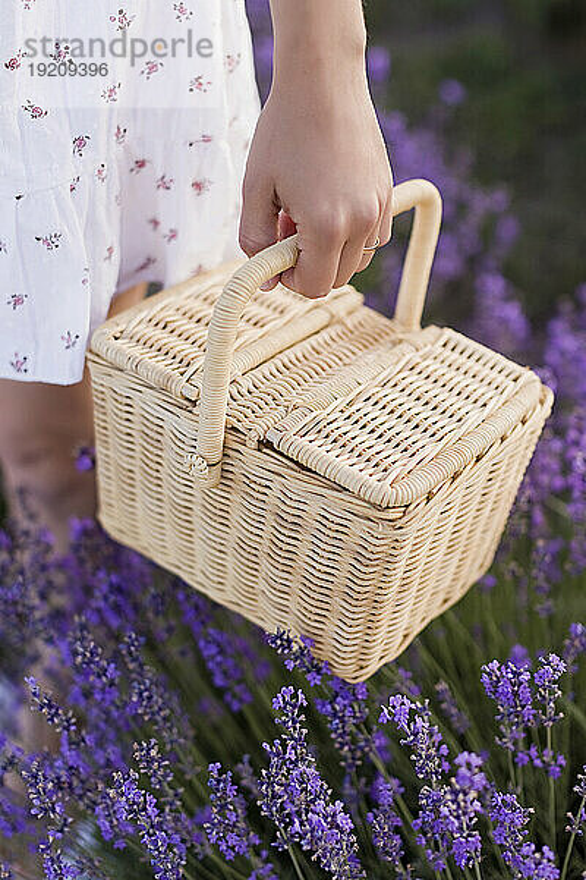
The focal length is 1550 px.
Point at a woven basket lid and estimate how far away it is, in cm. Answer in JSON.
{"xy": [328, 374], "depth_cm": 84.6}
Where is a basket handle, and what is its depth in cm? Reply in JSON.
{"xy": [279, 264], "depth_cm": 75.5}
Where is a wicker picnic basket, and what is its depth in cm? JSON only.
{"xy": [312, 449], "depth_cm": 77.8}
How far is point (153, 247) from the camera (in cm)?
90.2
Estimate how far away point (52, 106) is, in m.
0.79
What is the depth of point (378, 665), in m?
0.85
